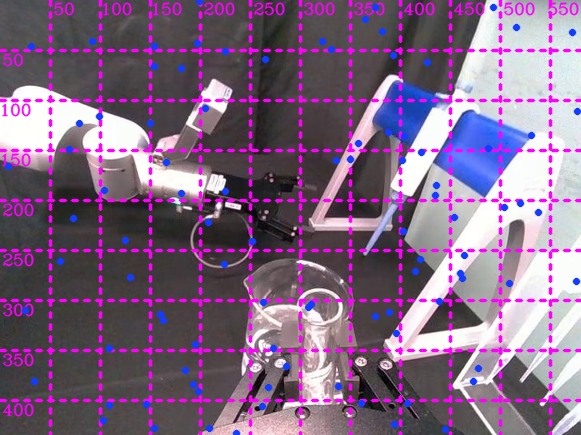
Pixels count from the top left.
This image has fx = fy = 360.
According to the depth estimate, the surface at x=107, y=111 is 78 cm from the camera.
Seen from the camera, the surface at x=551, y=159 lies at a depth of 32 cm.
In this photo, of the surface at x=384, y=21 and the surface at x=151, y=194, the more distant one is the surface at x=384, y=21.
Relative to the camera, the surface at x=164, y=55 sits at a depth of 75 cm.
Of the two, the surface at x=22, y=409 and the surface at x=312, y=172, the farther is the surface at x=312, y=172.
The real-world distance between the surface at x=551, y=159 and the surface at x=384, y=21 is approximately 64 cm.
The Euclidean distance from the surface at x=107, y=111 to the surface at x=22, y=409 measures 64 cm.
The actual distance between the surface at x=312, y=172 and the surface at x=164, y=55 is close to 42 cm.
